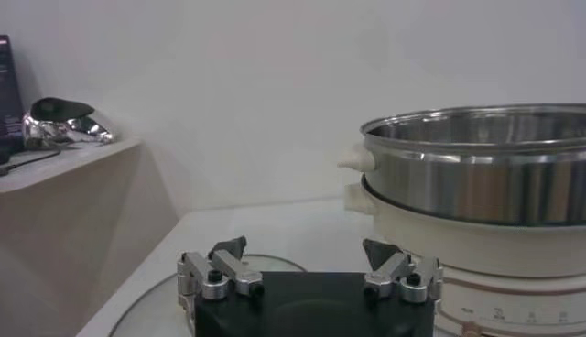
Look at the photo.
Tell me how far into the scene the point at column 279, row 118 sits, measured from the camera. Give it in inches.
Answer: 27.9 inches
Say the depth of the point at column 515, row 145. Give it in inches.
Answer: 9.6 inches
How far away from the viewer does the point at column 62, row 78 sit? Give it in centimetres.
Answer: 69.9 centimetres
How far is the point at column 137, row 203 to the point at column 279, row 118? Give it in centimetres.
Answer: 43.6 centimetres
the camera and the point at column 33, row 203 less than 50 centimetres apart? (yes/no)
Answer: No
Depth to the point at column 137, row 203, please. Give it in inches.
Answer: 30.9 inches
